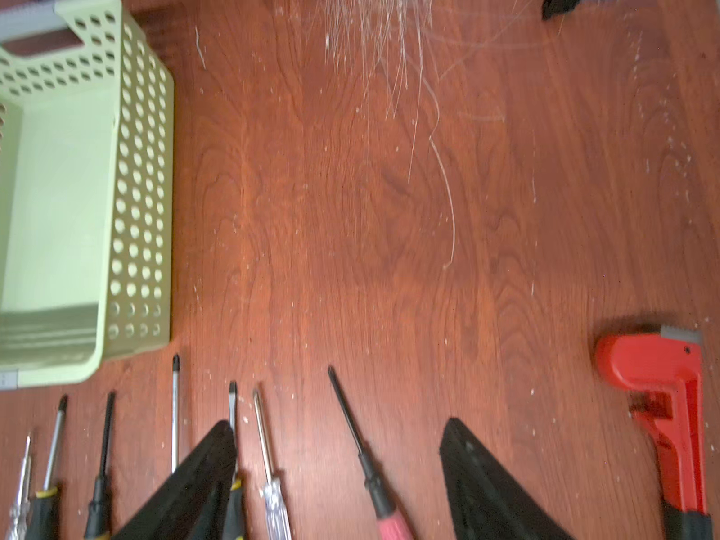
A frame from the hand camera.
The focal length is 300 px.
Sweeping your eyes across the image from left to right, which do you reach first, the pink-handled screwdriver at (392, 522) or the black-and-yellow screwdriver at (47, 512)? the black-and-yellow screwdriver
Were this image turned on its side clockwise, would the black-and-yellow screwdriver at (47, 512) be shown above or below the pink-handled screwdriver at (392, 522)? above
